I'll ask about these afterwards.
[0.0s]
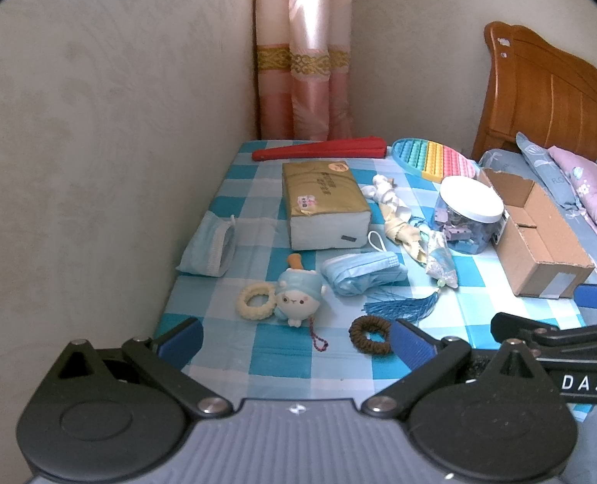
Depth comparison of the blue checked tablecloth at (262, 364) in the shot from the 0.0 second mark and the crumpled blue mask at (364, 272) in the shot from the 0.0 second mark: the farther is the crumpled blue mask.
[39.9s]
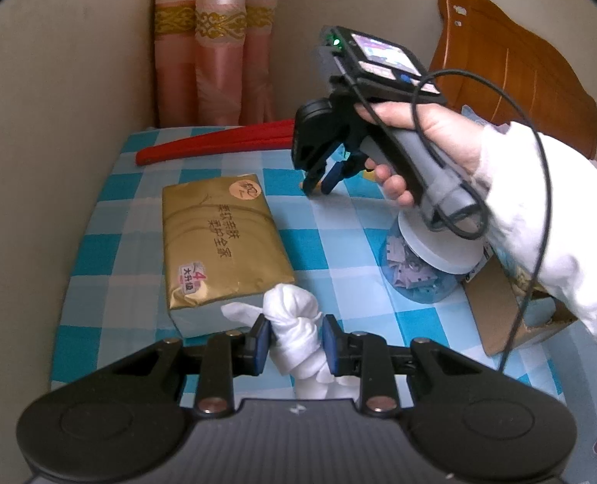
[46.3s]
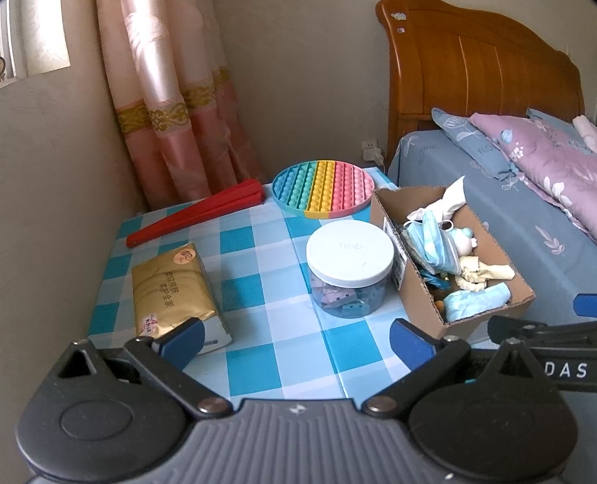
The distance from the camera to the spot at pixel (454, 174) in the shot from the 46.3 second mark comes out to 30.9 in.
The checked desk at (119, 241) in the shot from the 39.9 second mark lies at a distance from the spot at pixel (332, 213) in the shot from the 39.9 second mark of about 9.7 in.
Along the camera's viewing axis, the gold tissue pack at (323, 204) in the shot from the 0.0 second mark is 12.5 in out.
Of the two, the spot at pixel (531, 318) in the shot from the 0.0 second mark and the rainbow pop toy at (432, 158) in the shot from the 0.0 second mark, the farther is the rainbow pop toy at (432, 158) in the shot from the 0.0 second mark.
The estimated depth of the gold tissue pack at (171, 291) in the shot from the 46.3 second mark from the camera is 11.4 in.
